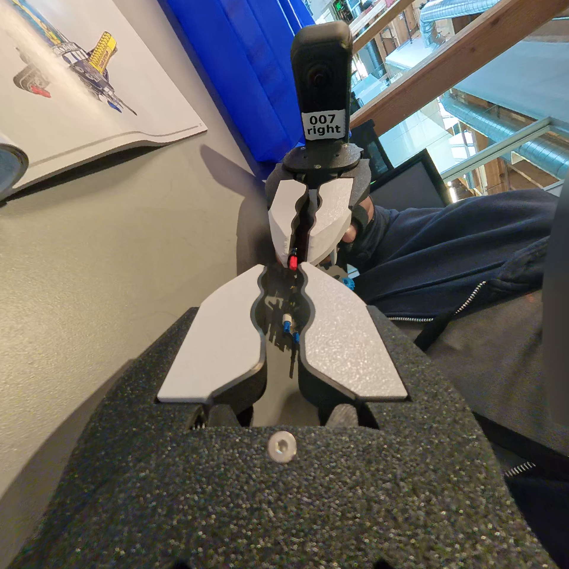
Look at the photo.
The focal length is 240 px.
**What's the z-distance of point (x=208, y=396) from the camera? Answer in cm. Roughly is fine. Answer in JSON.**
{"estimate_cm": 6}

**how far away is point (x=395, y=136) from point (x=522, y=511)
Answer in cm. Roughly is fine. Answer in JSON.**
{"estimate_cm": 505}

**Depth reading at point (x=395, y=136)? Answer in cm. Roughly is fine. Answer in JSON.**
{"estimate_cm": 410}

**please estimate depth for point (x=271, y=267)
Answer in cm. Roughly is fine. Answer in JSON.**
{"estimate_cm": 24}

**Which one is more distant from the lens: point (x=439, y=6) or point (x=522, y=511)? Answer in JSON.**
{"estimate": "point (x=439, y=6)"}

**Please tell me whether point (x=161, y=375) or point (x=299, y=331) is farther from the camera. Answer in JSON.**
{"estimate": "point (x=299, y=331)"}

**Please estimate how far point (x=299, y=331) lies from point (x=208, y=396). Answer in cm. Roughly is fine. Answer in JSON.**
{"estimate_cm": 16}

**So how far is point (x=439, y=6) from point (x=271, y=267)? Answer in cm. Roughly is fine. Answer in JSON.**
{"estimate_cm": 620}

